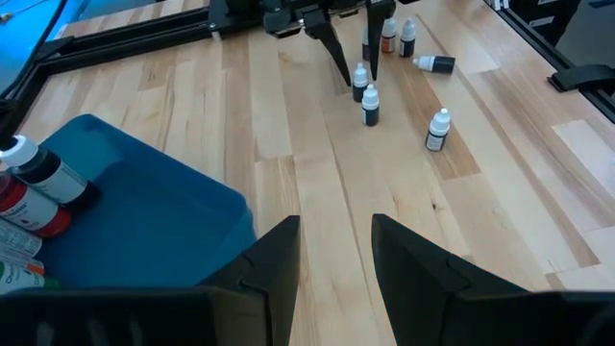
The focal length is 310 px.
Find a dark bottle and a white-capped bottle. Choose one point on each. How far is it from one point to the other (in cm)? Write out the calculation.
Dark bottle: pixel (41, 169), depth ≈ 28.9 cm
White-capped bottle: pixel (359, 82), depth ≈ 35.5 cm
Offset across the image ≈ 32.5 cm
Depth offset = 35.5 - 28.9 = 6.6 cm
Distance = √(offset across the image² + depth offset²) = √(32.5² + 6.6²) = 33.2 cm
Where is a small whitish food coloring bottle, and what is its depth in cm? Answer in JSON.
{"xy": [440, 121], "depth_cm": 29.0}
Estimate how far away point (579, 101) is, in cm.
32.7
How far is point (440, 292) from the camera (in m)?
0.061
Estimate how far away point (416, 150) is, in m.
0.323
